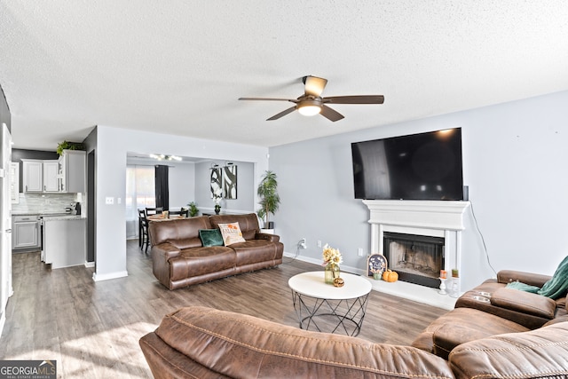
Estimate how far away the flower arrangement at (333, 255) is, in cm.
287.9
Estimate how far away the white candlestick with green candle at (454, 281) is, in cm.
366.8
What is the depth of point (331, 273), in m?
2.87
